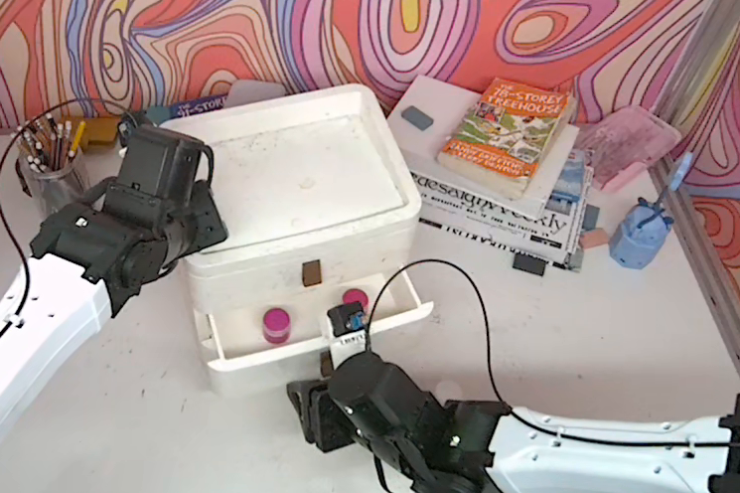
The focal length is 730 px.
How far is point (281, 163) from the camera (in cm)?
87.3
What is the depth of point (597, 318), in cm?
103.5
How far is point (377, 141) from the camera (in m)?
0.875
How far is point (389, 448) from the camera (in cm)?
66.8
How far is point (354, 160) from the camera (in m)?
0.873
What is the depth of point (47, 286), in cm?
51.6
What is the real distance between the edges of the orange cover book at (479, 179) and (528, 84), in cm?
19.9
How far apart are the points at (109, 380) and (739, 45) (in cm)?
101.1
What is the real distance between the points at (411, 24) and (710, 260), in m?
0.587
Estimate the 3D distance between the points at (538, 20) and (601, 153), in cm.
24.8
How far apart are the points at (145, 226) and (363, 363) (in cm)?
23.3
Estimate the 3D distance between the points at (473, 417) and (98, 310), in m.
0.333
